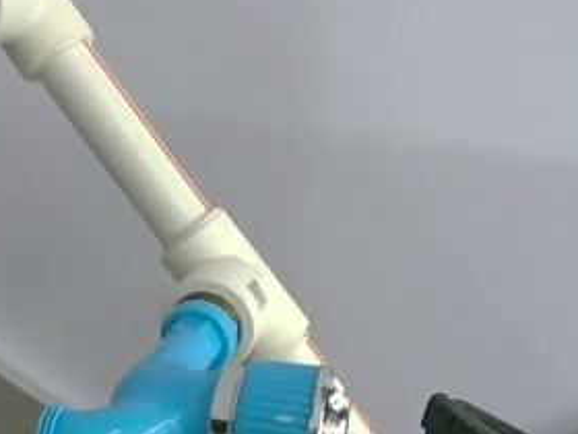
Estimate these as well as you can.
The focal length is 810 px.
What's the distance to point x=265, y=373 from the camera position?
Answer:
227 millimetres.
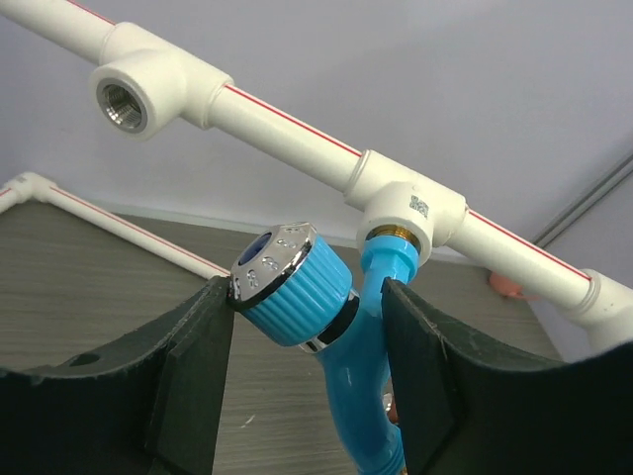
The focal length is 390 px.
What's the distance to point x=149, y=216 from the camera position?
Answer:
645 millimetres.
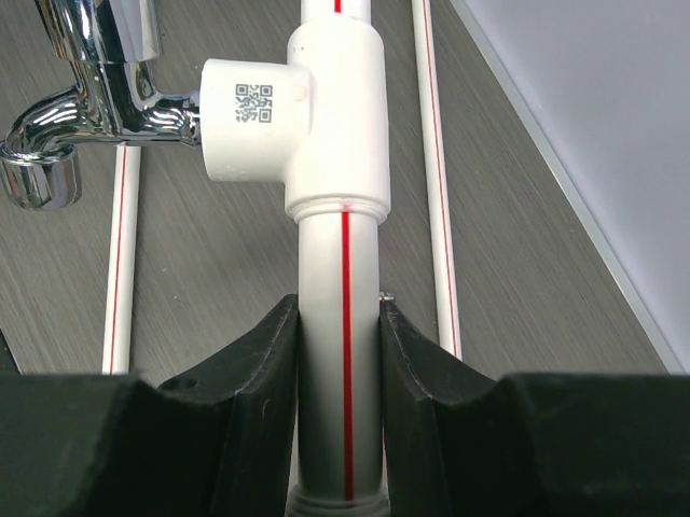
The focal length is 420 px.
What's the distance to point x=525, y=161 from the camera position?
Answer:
597 millimetres.
